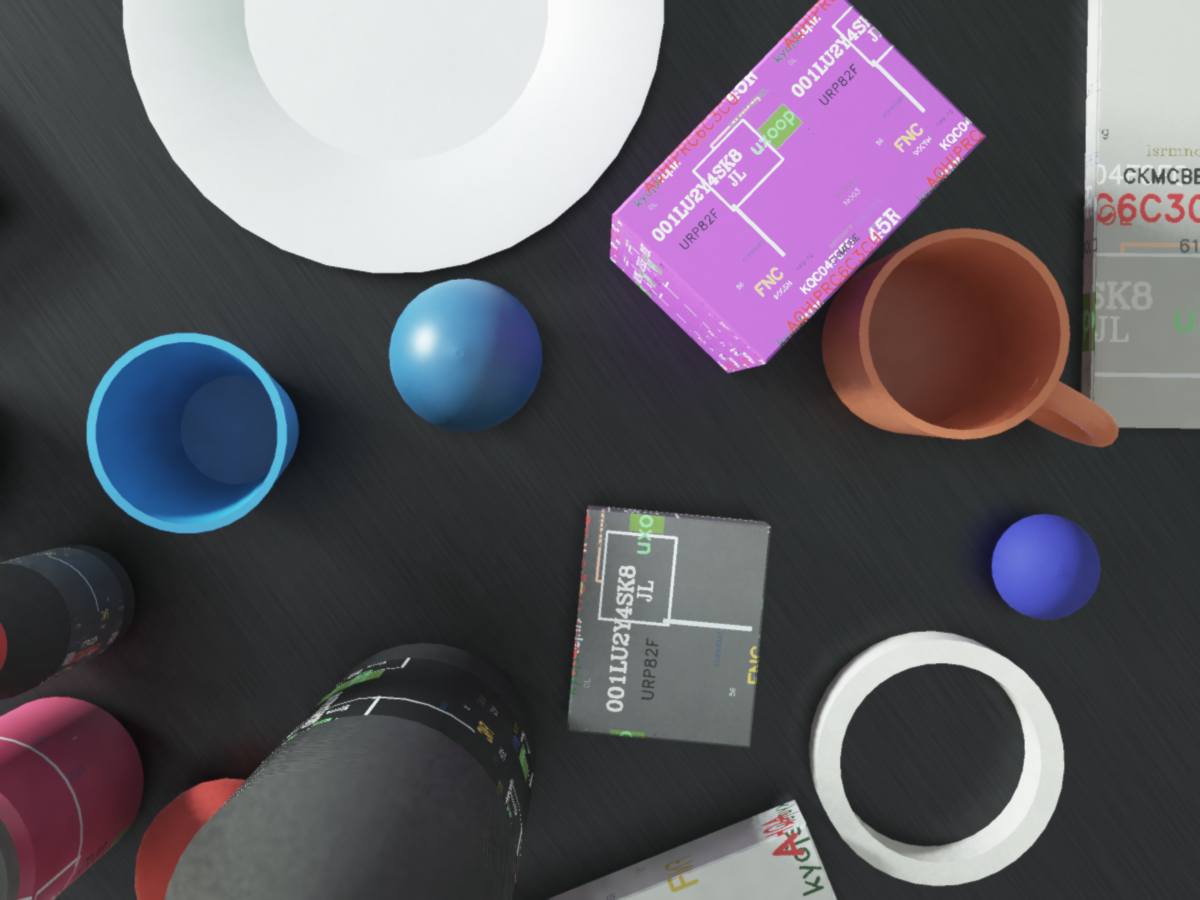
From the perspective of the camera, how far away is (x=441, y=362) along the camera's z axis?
0.616m

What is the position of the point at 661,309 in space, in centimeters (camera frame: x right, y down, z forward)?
(2.4, -5.5, 67.1)

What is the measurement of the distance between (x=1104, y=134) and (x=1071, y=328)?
75 mm

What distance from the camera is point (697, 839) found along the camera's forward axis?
2.215 ft

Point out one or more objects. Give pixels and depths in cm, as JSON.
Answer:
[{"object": "mug", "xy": [957, 343], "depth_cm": 66.7}, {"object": "cup", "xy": [189, 432], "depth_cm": 66.9}]

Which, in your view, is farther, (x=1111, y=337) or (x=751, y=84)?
(x=1111, y=337)

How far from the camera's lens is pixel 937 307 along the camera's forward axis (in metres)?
0.667

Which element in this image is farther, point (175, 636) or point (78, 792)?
point (175, 636)

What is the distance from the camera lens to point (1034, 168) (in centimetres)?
66.9

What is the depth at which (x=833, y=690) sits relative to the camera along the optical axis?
0.662m

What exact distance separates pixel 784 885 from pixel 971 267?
9.40 inches

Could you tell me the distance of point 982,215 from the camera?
2.198ft

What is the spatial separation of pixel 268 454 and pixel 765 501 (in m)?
0.194

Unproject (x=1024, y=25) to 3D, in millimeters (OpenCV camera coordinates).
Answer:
(164, -164, 668)

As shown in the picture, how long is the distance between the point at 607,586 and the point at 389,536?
0.091m

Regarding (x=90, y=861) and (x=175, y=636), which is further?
(x=175, y=636)

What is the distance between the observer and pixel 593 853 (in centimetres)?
67.7

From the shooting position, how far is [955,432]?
1.883 feet
